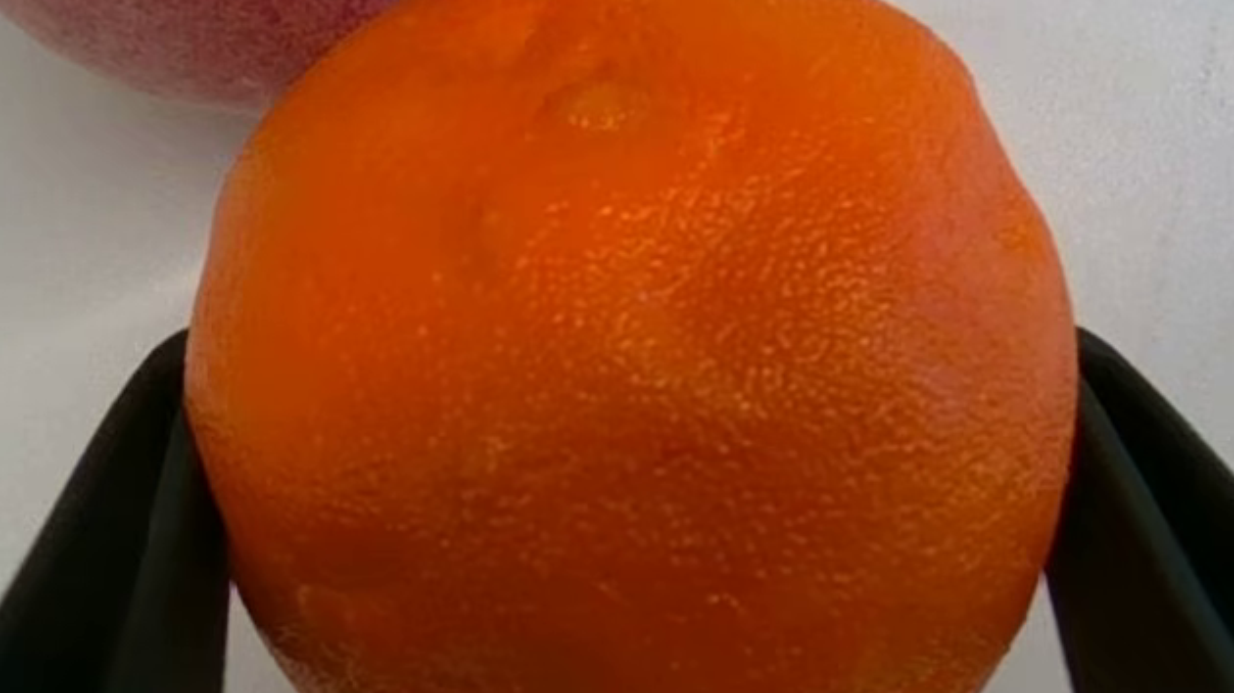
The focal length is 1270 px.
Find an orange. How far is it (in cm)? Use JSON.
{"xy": [633, 347], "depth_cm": 7.7}
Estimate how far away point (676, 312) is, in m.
0.077
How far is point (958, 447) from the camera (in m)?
0.082
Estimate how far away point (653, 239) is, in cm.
7.8
